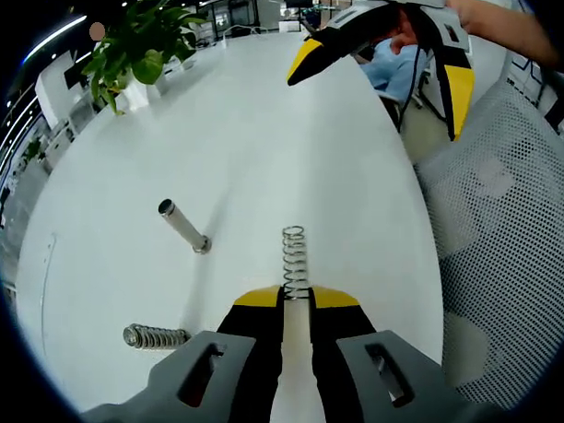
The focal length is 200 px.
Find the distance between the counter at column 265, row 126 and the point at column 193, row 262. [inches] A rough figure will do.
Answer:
Going straight from the counter at column 265, row 126 to the point at column 193, row 262 covers 7 in.
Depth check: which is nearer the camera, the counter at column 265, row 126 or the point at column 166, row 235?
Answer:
The counter at column 265, row 126 and the point at column 166, row 235 differ in depth, and the closer of them is the point at column 166, row 235.
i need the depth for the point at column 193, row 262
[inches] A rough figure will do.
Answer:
The point at column 193, row 262 sits 6 in from the camera.
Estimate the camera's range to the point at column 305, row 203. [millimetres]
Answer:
The camera is separated from the point at column 305, row 203 by 168 mm.
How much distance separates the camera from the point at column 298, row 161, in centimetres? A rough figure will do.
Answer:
From the viewpoint of this photo, the point at column 298, row 161 is 20 cm away.
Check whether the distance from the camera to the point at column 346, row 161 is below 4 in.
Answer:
no
